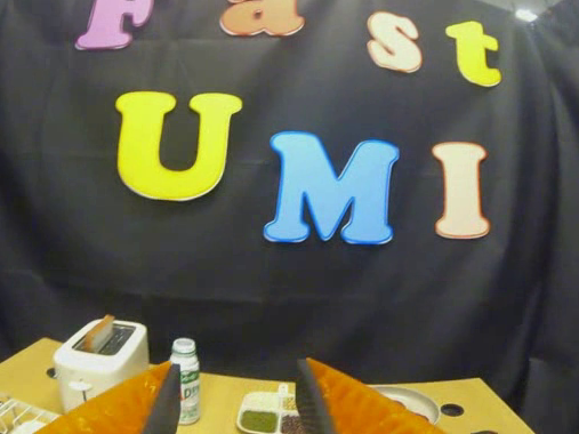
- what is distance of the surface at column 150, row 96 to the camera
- 34 in
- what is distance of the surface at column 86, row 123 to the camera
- 33 in
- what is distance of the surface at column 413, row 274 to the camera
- 37 in
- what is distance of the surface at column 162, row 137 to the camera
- 35 in
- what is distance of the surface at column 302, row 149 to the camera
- 36 in
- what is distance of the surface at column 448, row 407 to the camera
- 25 in
